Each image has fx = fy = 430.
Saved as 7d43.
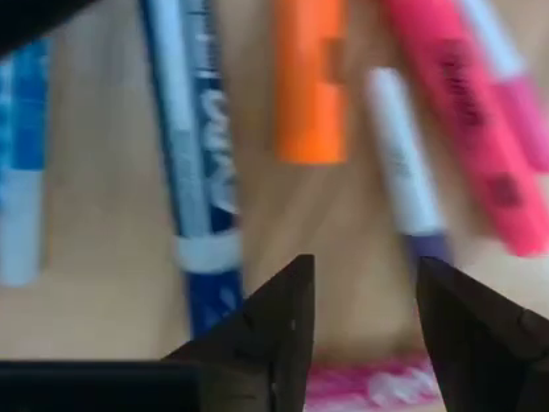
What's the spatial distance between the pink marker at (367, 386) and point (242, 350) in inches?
Close to 3.3 inches.
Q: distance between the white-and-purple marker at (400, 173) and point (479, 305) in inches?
Approximately 2.3 inches.
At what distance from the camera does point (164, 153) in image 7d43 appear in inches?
Its depth is about 4.4 inches.
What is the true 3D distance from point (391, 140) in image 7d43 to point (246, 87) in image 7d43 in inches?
Somewhere around 1.7 inches.
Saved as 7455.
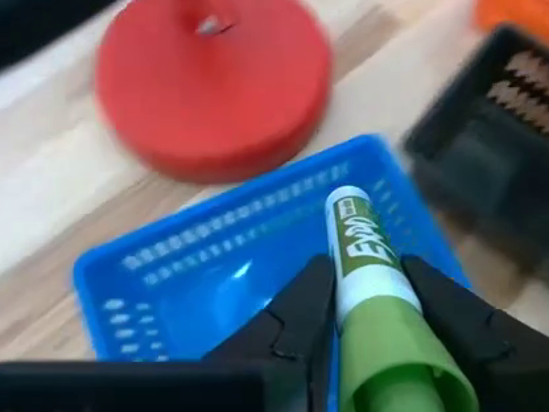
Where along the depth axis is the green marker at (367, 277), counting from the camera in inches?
3.2 inches from the camera.
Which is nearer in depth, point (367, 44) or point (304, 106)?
Should be point (304, 106).
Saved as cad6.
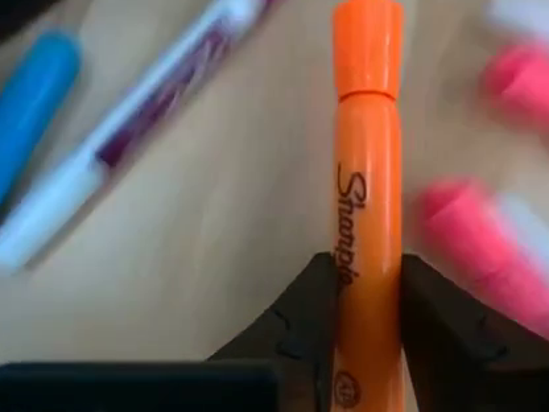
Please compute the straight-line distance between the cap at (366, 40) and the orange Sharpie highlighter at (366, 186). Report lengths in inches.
My estimate is 1.4 inches.
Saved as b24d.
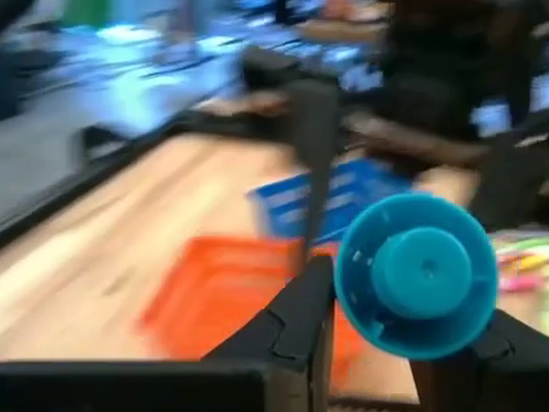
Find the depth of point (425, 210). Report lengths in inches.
Point (425, 210) sits about 2.5 inches away.
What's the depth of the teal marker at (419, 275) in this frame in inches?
It's 2.3 inches away.
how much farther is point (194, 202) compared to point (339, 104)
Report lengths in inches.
14.2 inches more distance.
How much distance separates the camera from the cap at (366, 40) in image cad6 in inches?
Approximately 3.9 inches.
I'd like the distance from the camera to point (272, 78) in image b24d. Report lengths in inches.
It's about 7.9 inches away.
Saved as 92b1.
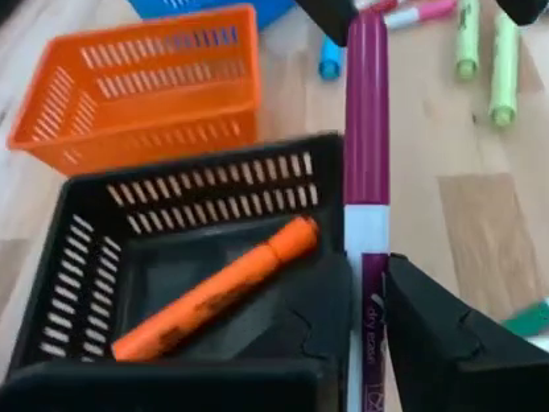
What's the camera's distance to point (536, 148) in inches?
Looks like 10.2 inches.
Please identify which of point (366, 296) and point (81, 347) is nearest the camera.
Point (366, 296) is closest.
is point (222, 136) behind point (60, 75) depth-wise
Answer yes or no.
no
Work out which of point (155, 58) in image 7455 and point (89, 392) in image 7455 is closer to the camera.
Point (89, 392) in image 7455 sits closer.
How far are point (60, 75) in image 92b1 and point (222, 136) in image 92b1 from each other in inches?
I get 5.8 inches.
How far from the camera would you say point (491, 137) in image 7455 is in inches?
About 10.4 inches.
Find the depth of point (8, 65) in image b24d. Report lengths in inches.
Roughly 130.9 inches from the viewpoint.
